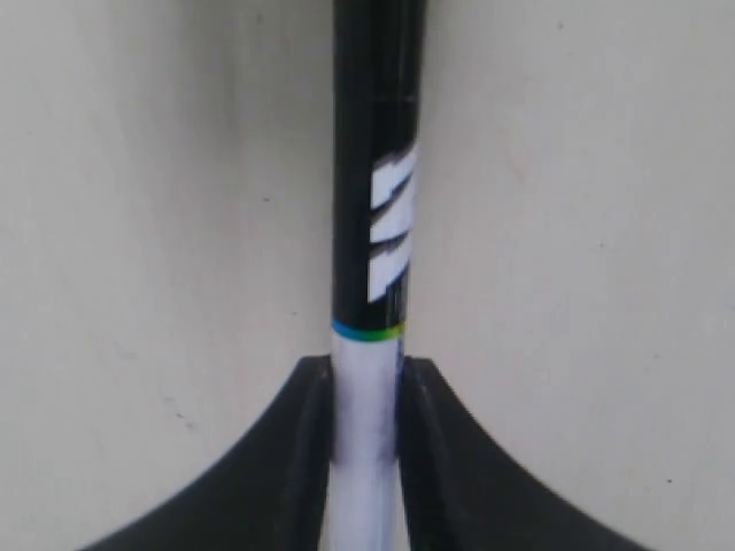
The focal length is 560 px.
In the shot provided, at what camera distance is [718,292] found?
0.511 feet

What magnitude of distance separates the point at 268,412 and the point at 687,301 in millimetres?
123

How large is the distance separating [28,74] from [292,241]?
0.066m

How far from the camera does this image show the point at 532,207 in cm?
14.1

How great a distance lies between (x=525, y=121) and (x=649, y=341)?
0.076 meters

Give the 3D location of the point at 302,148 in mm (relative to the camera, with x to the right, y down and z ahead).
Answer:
(-14, -23, 130)

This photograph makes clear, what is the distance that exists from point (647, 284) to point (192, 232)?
11.9 cm

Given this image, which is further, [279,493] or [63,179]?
[63,179]

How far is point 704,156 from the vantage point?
139 mm

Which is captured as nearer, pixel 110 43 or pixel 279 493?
pixel 279 493

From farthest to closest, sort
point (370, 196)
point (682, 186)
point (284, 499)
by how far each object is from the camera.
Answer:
point (682, 186)
point (370, 196)
point (284, 499)

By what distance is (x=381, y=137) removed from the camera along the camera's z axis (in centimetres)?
9.0

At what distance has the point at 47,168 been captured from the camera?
12.8 cm

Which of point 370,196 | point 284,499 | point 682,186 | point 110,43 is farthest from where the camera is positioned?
point 682,186

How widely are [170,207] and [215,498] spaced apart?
8.2 cm

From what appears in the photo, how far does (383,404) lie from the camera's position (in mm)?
105

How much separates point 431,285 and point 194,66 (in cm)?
7.7

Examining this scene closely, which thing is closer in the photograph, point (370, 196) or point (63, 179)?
point (370, 196)

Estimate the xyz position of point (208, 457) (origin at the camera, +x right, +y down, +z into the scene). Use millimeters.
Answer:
(-45, 60, 165)

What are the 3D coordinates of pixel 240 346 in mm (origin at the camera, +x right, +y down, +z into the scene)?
(-33, 26, 150)

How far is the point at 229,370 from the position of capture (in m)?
0.153

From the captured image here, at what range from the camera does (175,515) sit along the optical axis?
64mm

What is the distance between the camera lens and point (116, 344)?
147 millimetres
